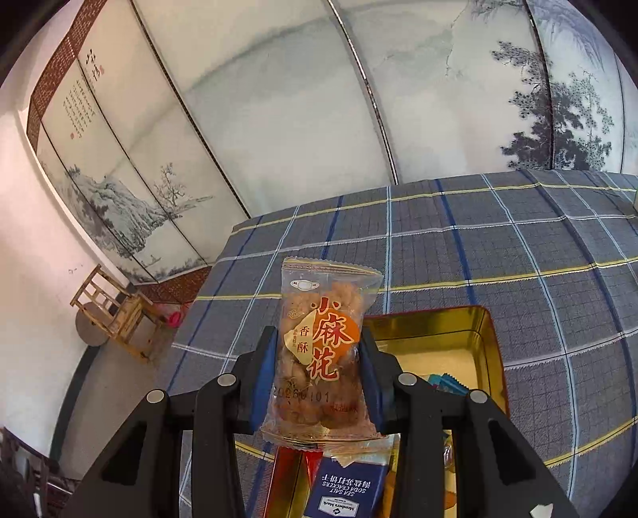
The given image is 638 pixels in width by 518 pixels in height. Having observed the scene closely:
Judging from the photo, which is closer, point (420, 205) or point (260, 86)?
point (420, 205)

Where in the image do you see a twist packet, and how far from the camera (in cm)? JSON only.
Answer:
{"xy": [319, 351], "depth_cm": 9.8}

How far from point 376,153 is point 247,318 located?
50.6cm

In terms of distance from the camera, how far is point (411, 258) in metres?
0.32

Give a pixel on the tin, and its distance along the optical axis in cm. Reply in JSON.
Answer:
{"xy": [489, 351], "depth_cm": 17.0}

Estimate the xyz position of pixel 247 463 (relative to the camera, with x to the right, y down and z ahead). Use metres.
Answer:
(-0.075, 0.206, 0.194)

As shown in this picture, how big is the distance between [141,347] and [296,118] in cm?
183.2

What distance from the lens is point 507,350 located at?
18.2 cm

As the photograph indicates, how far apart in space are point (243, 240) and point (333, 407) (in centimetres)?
50.6

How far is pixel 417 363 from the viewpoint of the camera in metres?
0.22

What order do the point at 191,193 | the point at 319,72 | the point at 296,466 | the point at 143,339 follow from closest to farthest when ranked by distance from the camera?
the point at 296,466 → the point at 319,72 → the point at 191,193 → the point at 143,339

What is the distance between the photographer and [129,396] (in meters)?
1.17

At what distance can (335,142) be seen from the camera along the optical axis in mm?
574

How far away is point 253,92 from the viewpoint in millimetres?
497

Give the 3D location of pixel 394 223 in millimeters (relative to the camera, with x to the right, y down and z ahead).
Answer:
(127, -78, 386)

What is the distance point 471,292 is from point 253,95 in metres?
0.65

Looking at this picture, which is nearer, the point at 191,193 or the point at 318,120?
the point at 318,120

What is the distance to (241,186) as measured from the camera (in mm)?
732

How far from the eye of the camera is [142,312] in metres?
1.44
